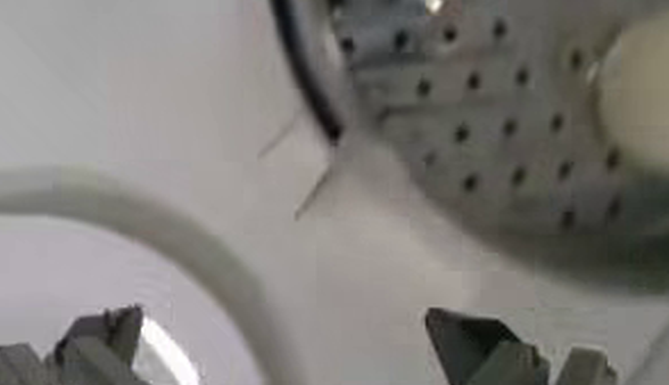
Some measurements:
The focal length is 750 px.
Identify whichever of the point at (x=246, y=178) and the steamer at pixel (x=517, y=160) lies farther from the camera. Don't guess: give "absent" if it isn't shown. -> the point at (x=246, y=178)
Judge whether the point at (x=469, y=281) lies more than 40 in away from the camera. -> no
